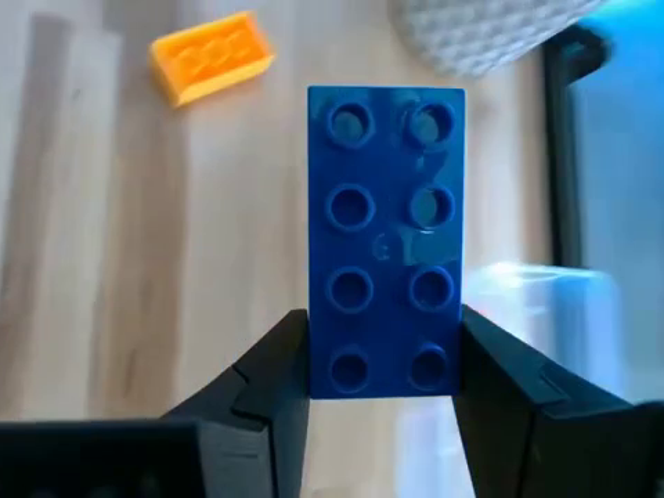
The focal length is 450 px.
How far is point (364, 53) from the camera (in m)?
0.35
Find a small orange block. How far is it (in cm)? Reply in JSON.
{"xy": [215, 54], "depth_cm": 27.0}
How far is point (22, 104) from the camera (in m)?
0.24
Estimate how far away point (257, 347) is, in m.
0.08
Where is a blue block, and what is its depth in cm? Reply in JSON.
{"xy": [386, 132], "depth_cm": 9.0}
